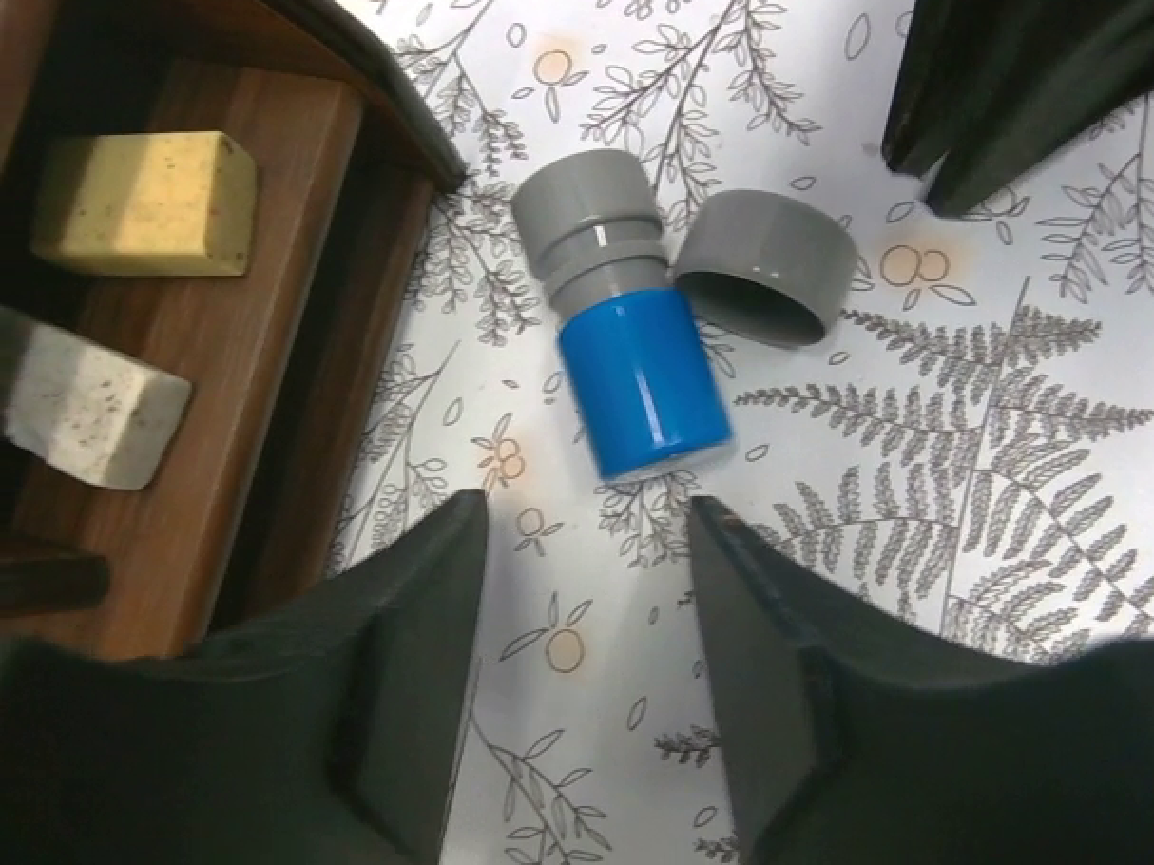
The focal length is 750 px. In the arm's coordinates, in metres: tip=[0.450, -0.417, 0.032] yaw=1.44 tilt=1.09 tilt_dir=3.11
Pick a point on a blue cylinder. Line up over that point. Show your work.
Blue cylinder: at (639, 373)
Going straight down, the gripper lands at: (594, 513)
Offset right in the image ≈ 0.013 m
Offset up in the image ≈ 0.023 m
Image right, in the arm's axes = (cos(yaw), sin(yaw)) = (cos(1.44), sin(1.44)) = (0.130, 0.991)
Image up, in the arm's axes = (-sin(yaw), cos(yaw)) = (-0.991, 0.130)
Move = offset right × image right + offset up × image up = 0.013 × (0.130, 0.991) + 0.023 × (-0.991, 0.130) = (-0.021, 0.016) m
New position = tip + move = (0.450, -0.417) + (-0.021, 0.016) = (0.429, -0.401) m
Length of the move = √((-0.021)² + 0.016²) = 0.026 m
Lined up before moving (within 0.02 m)? 0.026 ≥ 0.02, so no
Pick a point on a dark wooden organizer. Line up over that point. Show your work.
Dark wooden organizer: at (116, 42)
Going straight down, the gripper lands at: (594, 513)
Offset right in the image ≈ -0.077 m
Offset up in the image ≈ 0.081 m
Image right, in the arm's axes = (cos(yaw), sin(yaw)) = (cos(1.44), sin(1.44)) = (0.130, 0.991)
Image up, in the arm's axes = (-sin(yaw), cos(yaw)) = (-0.991, 0.130)
Move = offset right × image right + offset up × image up = -0.077 × (0.130, 0.991) + 0.081 × (-0.991, 0.130) = (-0.090, -0.066) m
New position = tip + move = (0.450, -0.417) + (-0.090, -0.066) = (0.360, -0.483) m
Length of the move = √((-0.090)² + (-0.066)²) = 0.112 m
Lined up before moving (within 0.02 m)? 0.112 ≥ 0.02, so no
